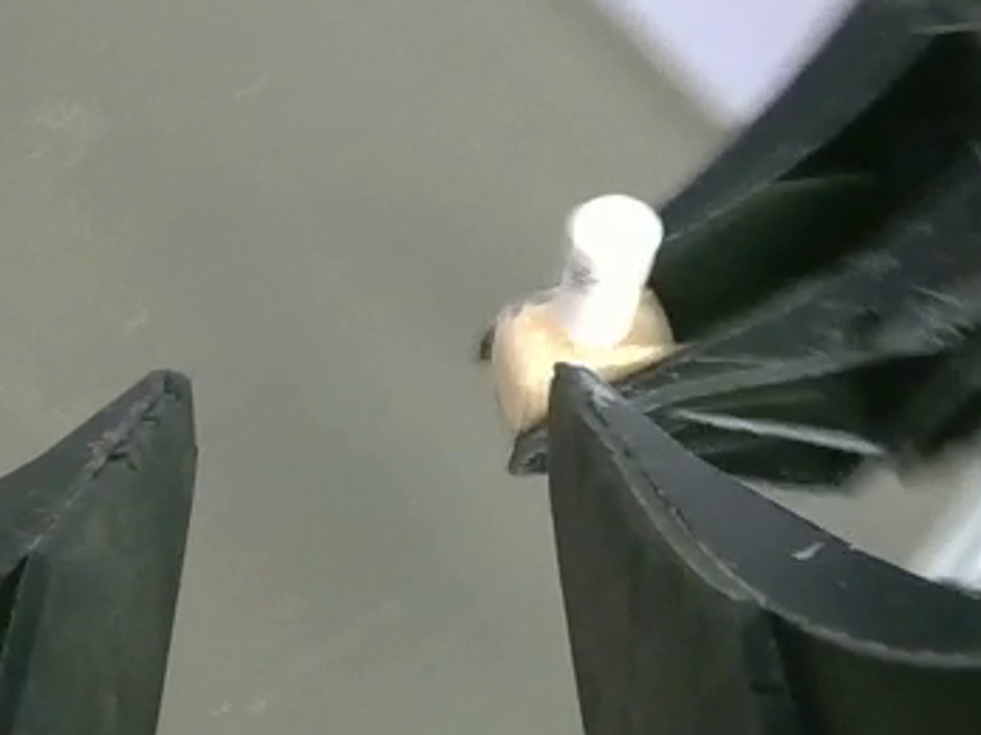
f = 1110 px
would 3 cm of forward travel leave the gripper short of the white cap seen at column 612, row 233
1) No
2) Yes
2)
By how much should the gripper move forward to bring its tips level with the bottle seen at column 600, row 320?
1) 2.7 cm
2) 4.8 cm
2)
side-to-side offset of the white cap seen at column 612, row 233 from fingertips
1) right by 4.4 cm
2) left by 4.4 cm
1)
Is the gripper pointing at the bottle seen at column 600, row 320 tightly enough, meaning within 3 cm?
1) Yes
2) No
2)
